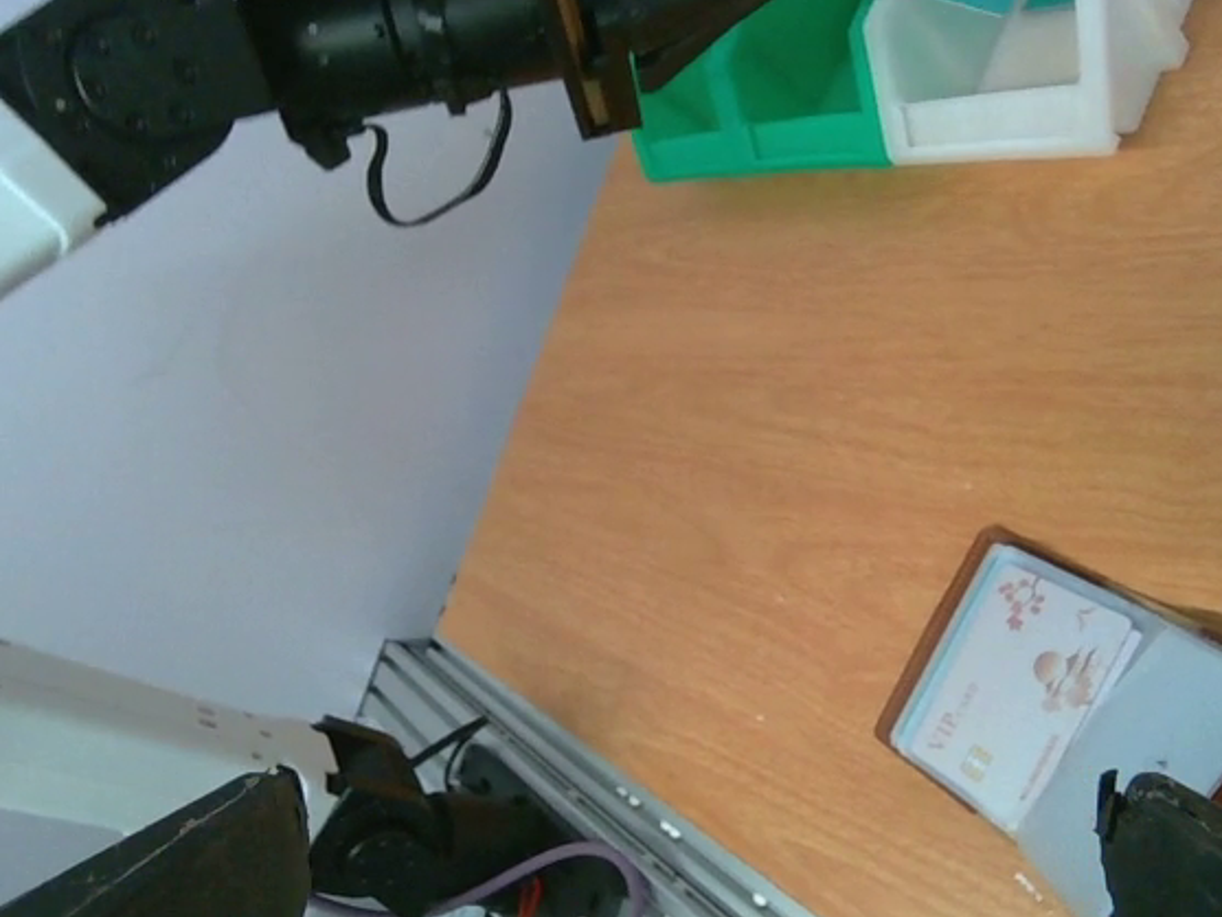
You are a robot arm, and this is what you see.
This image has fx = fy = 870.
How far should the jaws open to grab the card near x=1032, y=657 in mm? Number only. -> 59
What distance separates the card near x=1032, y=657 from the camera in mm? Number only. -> 324
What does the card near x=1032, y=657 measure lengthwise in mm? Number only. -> 88
